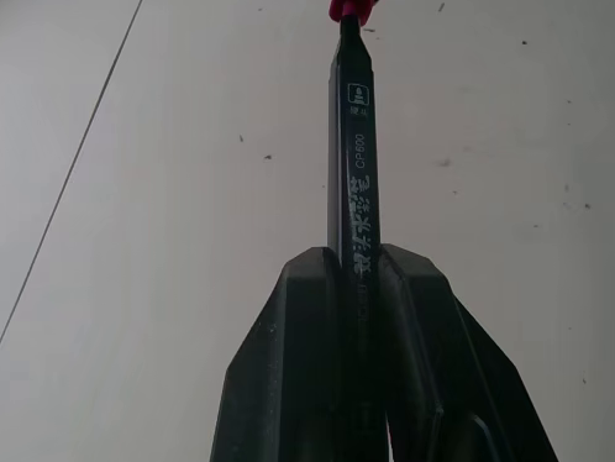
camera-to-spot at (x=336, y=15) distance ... 12.2 cm
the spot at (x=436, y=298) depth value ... 7.3 cm
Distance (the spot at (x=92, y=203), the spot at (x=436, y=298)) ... 21.8 cm
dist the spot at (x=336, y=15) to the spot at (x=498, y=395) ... 9.8 cm
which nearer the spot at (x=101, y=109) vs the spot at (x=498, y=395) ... The spot at (x=498, y=395)
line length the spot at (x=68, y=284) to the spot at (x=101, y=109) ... 11.0 cm
